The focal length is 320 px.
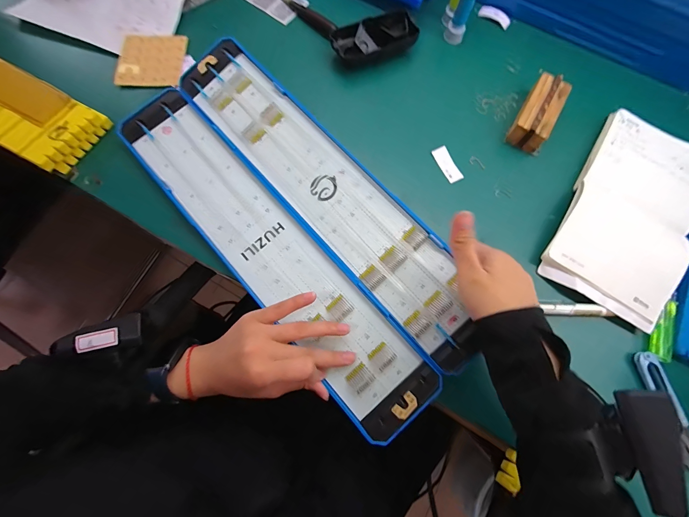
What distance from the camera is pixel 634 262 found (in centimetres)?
33.9

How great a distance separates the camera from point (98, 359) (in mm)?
281

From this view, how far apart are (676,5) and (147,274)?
4.328ft

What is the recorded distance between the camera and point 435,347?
0.300 meters

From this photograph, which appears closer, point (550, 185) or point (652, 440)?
point (652, 440)

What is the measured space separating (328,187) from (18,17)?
0.513m

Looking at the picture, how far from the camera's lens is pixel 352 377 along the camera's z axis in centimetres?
29.8

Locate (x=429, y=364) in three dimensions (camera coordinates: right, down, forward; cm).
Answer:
(8.0, 9.9, 29.5)

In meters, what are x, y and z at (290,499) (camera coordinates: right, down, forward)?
(-0.049, 0.215, 0.281)

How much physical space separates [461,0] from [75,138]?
48.9 centimetres

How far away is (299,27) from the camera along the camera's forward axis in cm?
43.9

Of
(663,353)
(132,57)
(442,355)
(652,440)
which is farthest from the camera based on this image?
(132,57)

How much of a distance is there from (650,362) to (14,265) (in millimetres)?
1679

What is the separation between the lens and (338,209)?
1.100ft

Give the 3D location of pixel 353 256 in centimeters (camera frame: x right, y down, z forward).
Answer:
(0.9, -0.2, 32.5)

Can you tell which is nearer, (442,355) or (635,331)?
(442,355)

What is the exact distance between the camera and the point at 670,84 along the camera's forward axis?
44.0 cm

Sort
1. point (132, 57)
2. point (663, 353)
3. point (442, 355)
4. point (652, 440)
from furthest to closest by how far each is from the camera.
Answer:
point (132, 57), point (663, 353), point (442, 355), point (652, 440)

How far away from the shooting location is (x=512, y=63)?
1.428 feet

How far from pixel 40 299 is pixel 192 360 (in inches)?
56.63

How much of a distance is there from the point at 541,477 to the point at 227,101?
45.4cm

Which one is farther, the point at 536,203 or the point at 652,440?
the point at 536,203

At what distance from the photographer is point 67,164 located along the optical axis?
14.13 inches
